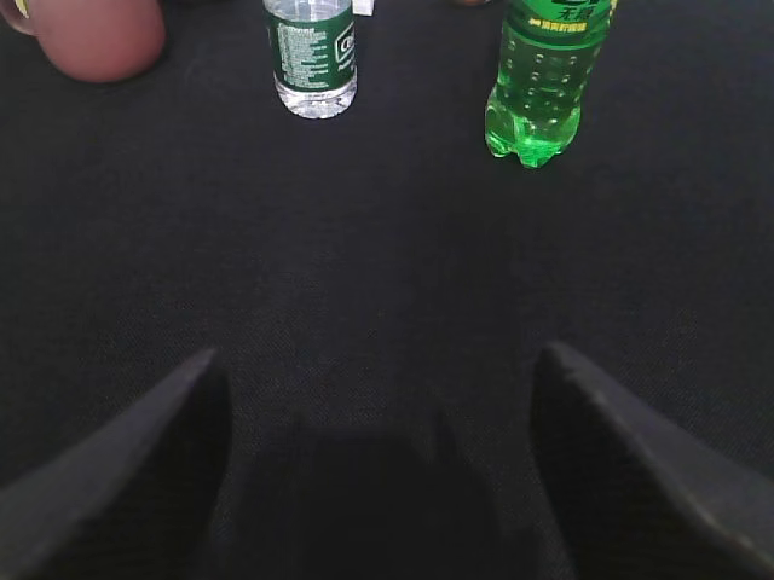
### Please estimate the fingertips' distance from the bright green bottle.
Around 219mm, I'd say.

